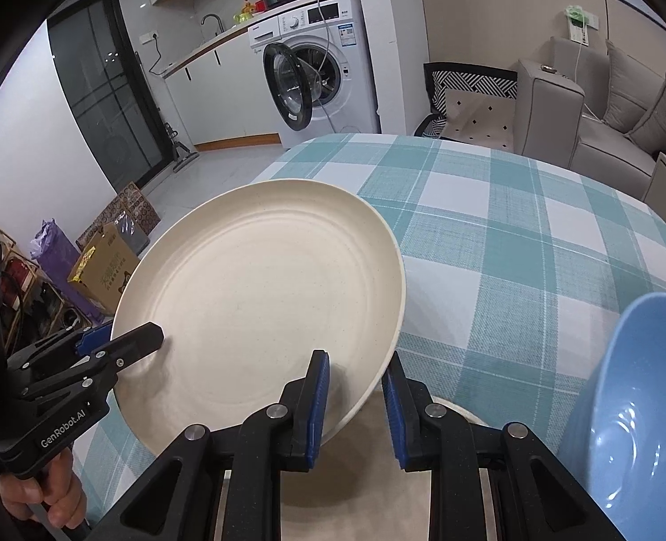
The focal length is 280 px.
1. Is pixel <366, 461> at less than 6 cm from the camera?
Nope
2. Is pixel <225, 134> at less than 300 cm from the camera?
Yep
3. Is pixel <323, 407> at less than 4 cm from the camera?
Nope
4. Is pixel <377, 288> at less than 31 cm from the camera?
Yep
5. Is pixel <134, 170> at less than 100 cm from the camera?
Nope
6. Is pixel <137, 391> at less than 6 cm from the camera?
Nope
